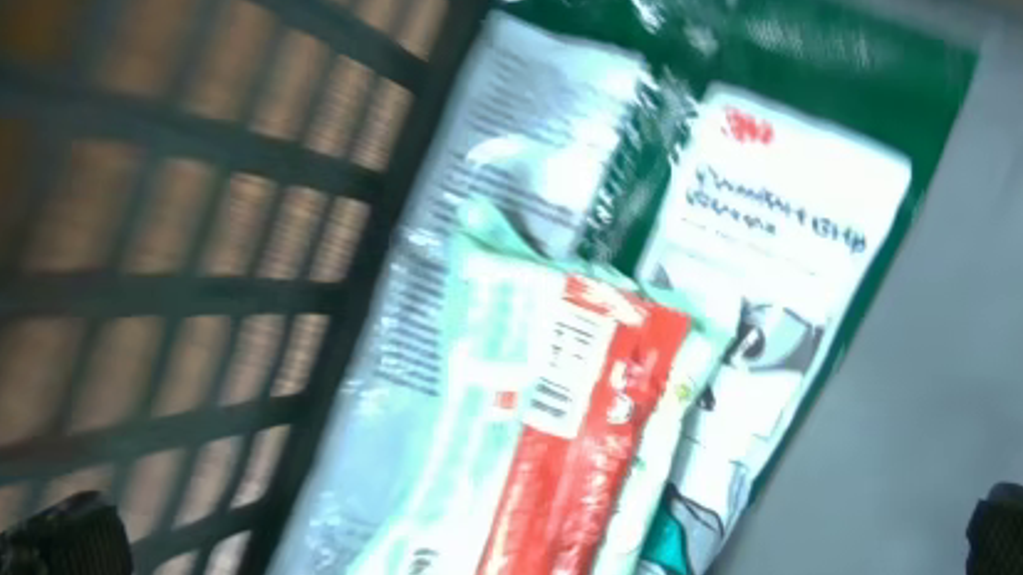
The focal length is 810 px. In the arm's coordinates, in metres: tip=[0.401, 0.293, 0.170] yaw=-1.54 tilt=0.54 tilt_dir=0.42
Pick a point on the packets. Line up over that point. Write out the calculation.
Packets: at (598, 425)
Spot straight below the gripper: (640, 402)
Error right in the picture ≈ -0.010 m
Error up in the picture ≈ -0.006 m
Picture right, in the arm's axes = (cos(yaw), sin(yaw)) = (cos(-1.54), sin(-1.54)) = (0.031, -1.000)
Picture up, in the arm's axes = (-sin(yaw), cos(yaw)) = (1.000, 0.031)
Move = error right × picture right + error up × picture up = -0.010 × (0.031, -1.000) + (-0.006) × (1.000, 0.031) = (-0.006, 0.010) m
New position = tip + move = (0.401, 0.293) + (-0.006, 0.010) = (0.395, 0.303) m
Length of the move = √((-0.006)² + 0.010²) = 0.012 m
Already lined up (within 0.02 m)? 0.012 < 0.02, so yes
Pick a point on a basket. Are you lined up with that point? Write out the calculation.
Basket: at (130, 127)
Spot straight below the gripper: (640, 402)
Error right in the picture ≈ -0.090 m
Error up in the picture ≈ 0.059 m
Picture right, in the arm's axes = (cos(yaw), sin(yaw)) = (cos(-1.54), sin(-1.54)) = (0.031, -1.000)
Picture up, in the arm's axes = (-sin(yaw), cos(yaw)) = (1.000, 0.031)
Move = error right × picture right + error up × picture up = -0.090 × (0.031, -1.000) + 0.059 × (1.000, 0.031) = (0.056, 0.092) m
New position = tip + move = (0.401, 0.293) + (0.056, 0.092) = (0.457, 0.385) m
Length of the move = √(0.056² + 0.092²) = 0.108 m
Lined up (within 0.02 m)? 0.108 ≥ 0.02, so no
